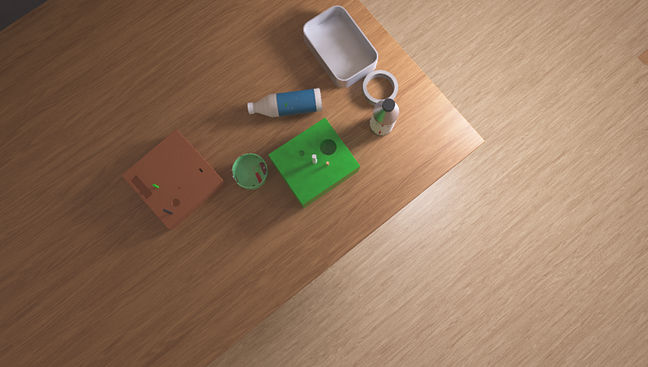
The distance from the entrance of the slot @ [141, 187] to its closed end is 0.8 cm.
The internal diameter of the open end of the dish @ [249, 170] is 8.8 cm.
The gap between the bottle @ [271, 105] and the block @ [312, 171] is 3.3 cm.
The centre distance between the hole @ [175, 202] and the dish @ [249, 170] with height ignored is 20.2 cm.
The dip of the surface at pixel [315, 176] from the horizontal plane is 0°.
